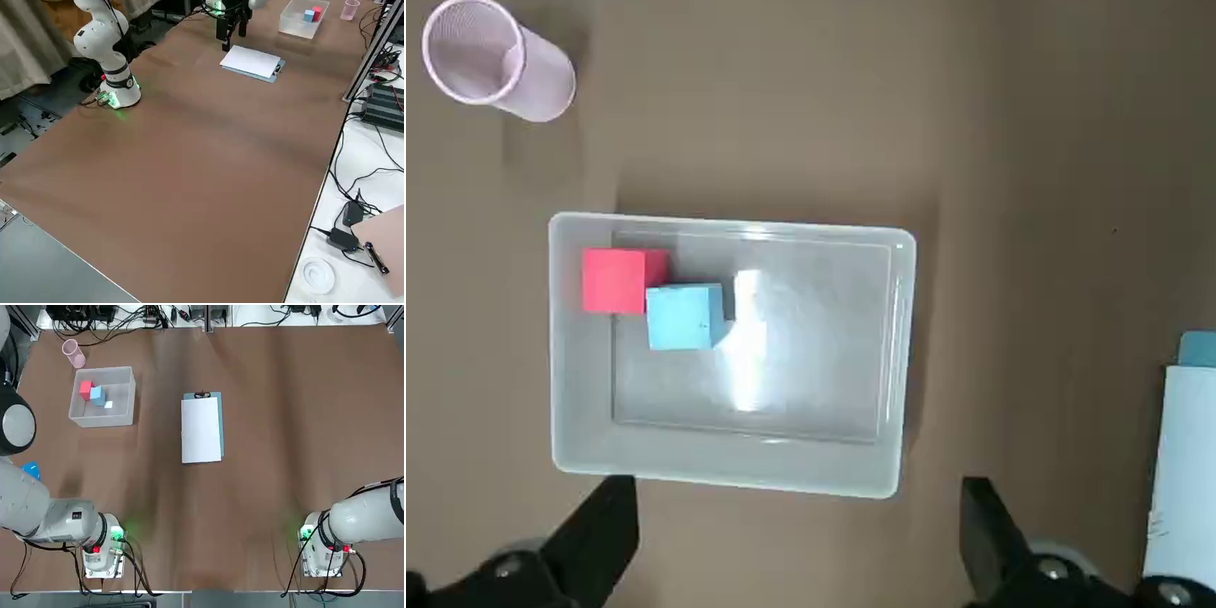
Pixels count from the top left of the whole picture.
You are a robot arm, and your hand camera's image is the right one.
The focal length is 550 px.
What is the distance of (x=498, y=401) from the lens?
2.051 ft

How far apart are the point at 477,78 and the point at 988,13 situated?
49.4cm

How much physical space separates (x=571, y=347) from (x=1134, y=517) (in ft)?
1.981

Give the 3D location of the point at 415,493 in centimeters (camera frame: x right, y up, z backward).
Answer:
(-45.9, -21.9, -64.9)

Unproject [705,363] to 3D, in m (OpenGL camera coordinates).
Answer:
(-0.112, -0.064, -0.596)

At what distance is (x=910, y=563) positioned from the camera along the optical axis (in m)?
0.601

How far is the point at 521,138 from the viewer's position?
58.8 centimetres

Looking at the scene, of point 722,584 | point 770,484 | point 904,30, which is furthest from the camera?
point 722,584

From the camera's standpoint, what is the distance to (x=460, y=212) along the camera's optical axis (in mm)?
603

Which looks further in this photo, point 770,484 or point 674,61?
point 674,61

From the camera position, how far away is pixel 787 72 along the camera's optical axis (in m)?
0.552

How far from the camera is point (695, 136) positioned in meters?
0.569

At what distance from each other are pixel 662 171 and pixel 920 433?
38.8 cm

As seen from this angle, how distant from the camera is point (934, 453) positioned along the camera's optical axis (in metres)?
0.584

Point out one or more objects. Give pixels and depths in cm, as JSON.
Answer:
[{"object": "light-blue cube", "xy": [686, 316], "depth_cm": 52.8}, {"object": "red cube", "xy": [618, 281], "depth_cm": 52.9}]

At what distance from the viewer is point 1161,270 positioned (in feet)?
1.767

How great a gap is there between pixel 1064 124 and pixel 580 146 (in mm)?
494

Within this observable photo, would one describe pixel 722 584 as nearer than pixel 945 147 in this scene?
No
